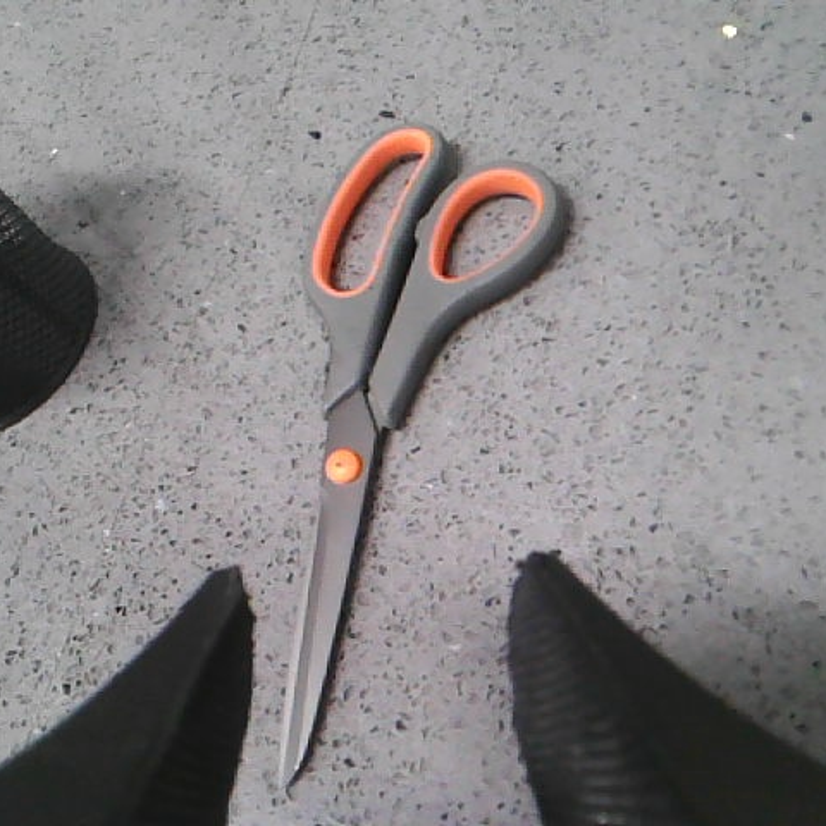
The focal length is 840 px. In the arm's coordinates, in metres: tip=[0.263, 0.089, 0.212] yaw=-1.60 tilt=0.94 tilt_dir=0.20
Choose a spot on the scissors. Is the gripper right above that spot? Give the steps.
Scissors: pixel (388, 326)
Going straight down, the gripper lands at: (513, 736)
Gap right in the picture: about -0.023 m
Gap up in the picture: about 0.115 m
Picture right, in the arm's axes = (cos(yaw), sin(yaw)) = (cos(-1.60), sin(-1.60)) = (-0.029, -1.000)
Picture up, in the arm's axes = (-sin(yaw), cos(yaw)) = (1.000, -0.029)
Move = gap right * picture right + gap up * picture up = -0.023 * (-0.029, -1.000) + 0.115 * (1.000, -0.029) = (0.116, 0.020) m
Goal = tip + move = (0.263, 0.089) + (0.116, 0.020) = (0.379, 0.109) m
Length of the move = sqrt(0.116^2 + 0.020^2) = 0.118 m
Lined up (within 0.02 m)? 0.118 >= 0.02, so no
